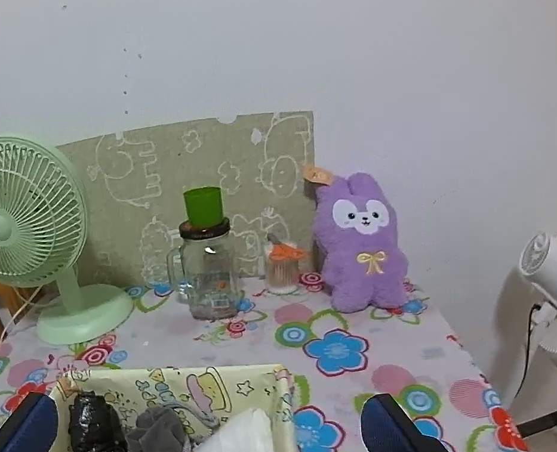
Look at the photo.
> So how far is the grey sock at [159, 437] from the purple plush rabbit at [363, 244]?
roughly 38.7 cm
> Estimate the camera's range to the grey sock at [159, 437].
roughly 23.4 cm
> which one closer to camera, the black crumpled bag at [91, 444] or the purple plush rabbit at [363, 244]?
the black crumpled bag
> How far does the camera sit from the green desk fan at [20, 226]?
roughly 36.2 cm
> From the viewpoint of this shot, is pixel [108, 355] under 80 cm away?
yep
